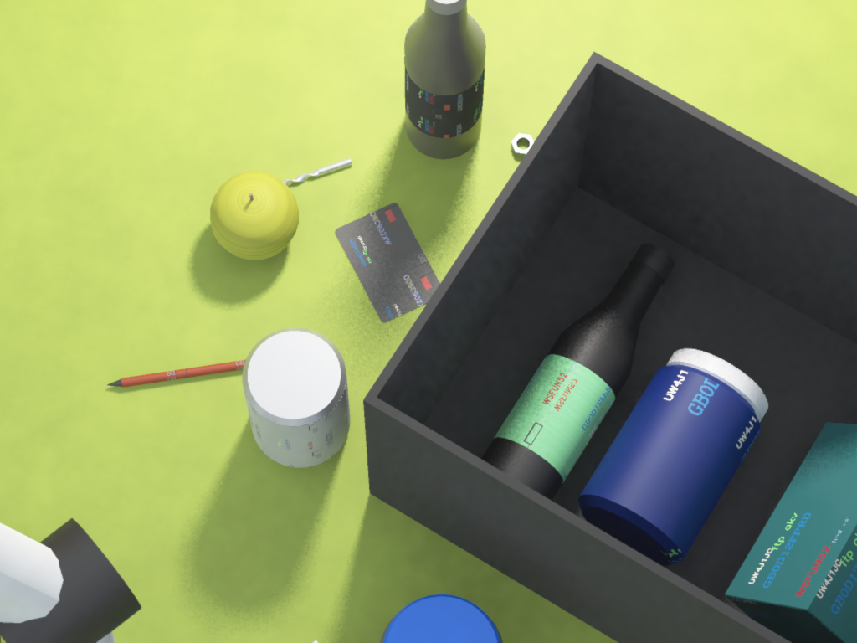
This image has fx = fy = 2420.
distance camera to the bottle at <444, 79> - 1.76 m.
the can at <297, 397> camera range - 1.70 m.
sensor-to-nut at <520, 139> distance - 1.89 m.
